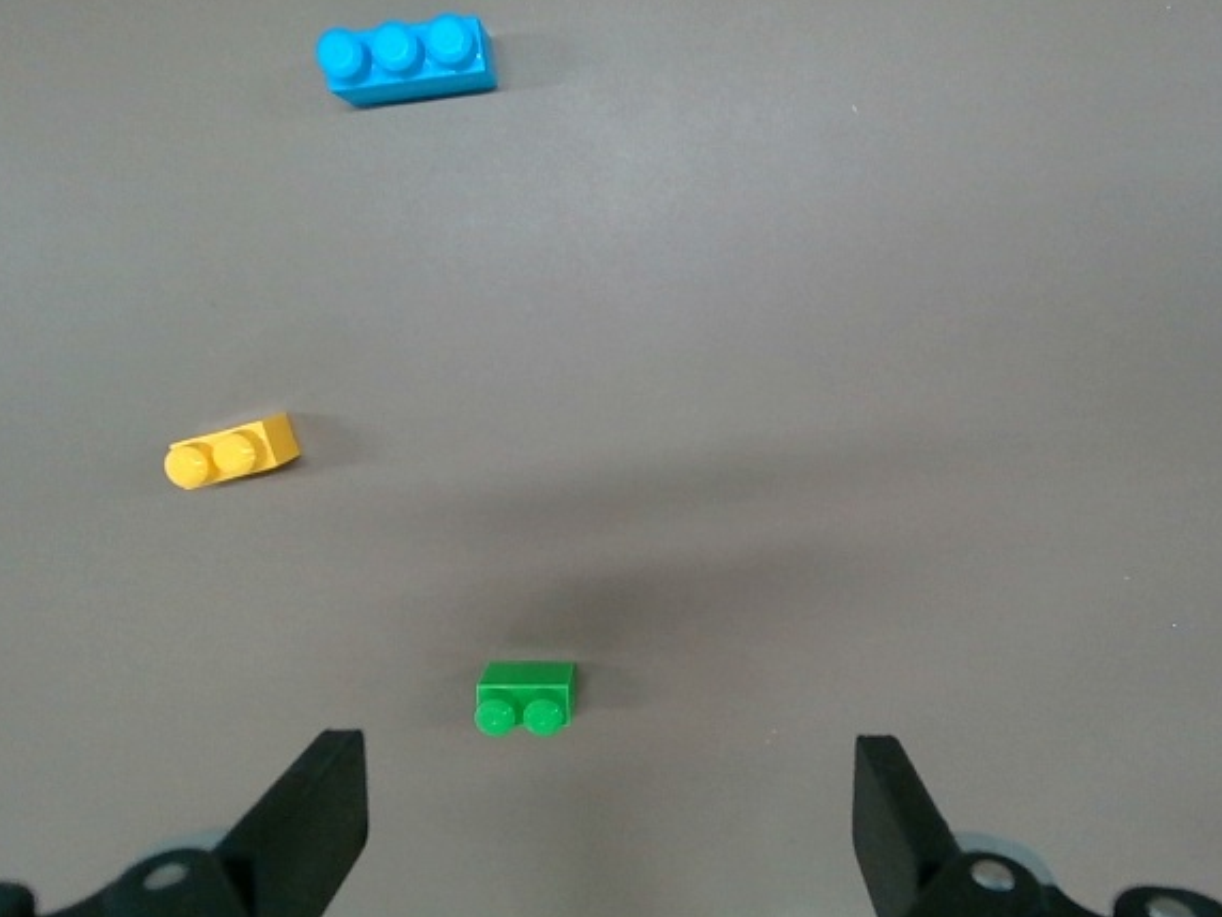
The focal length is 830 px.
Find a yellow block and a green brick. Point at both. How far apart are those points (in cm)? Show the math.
Yellow block: at (248, 449), depth ≈ 51.4 cm
Green brick: at (528, 695), depth ≈ 55.6 cm
Offset in the image plane ≈ 23.6 cm
Depth offset = 55.6 − 51.4 = 4.2 cm
Total distance = √(offset in the image plane² + depth offset²) = √(23.6² + 4.2²) = 24.0 cm
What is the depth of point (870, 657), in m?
0.603
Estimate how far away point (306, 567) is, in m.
0.580
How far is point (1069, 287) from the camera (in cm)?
55.6
